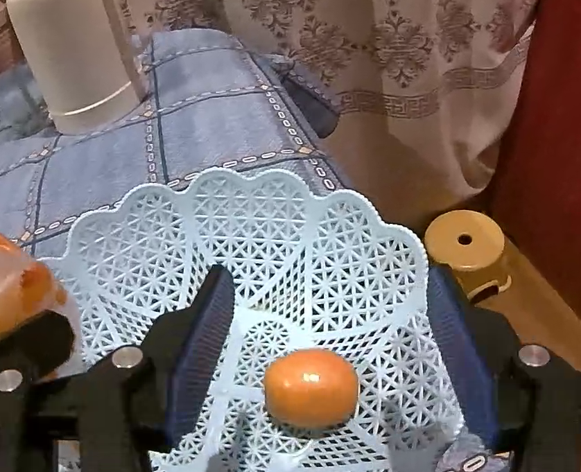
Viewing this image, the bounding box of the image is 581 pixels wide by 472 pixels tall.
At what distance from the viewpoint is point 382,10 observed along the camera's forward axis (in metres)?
0.627

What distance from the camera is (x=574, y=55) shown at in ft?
2.238

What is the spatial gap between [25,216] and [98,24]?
20.0 cm

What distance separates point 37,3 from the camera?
31.3 cm

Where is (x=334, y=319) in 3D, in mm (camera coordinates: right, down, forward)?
(22, 44, 218)

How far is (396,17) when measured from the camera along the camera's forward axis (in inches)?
24.86

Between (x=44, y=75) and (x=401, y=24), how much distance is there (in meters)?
0.560

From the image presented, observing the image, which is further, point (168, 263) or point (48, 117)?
point (48, 117)

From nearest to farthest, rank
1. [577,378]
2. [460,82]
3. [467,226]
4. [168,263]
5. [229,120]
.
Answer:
[577,378], [168,263], [229,120], [460,82], [467,226]

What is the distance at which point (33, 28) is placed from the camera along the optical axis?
1.089 ft

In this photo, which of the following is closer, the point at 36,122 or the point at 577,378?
the point at 577,378

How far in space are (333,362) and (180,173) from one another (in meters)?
0.212

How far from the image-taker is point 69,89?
38.7 centimetres

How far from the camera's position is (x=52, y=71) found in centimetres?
37.0

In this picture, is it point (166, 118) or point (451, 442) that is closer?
point (451, 442)

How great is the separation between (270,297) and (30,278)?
13.4 cm

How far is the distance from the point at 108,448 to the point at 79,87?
1.370 ft

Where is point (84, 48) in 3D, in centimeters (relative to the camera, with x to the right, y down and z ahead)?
(-21.2, -17.9, 36.4)

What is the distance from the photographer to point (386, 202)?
3.164 feet

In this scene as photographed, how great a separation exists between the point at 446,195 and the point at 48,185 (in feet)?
2.900

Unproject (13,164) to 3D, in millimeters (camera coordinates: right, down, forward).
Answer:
(-308, -65, 395)

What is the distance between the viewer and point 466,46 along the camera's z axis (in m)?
0.726

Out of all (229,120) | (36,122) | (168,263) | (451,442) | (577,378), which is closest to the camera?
(577,378)
